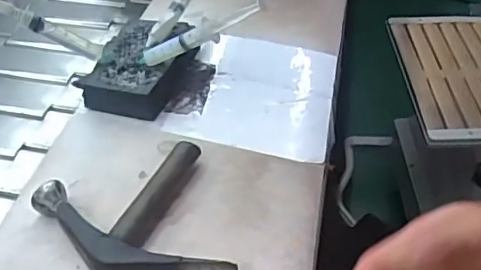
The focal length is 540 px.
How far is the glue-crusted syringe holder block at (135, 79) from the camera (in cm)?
57.2
